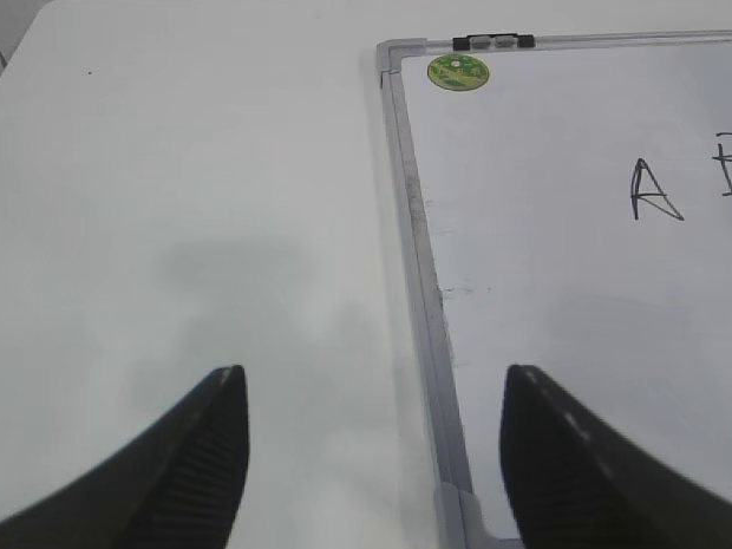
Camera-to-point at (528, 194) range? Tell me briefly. 16.4in, roughly.
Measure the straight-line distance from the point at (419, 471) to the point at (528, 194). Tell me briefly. approx 8.4in
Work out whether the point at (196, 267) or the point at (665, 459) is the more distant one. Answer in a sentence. It would be the point at (196, 267).
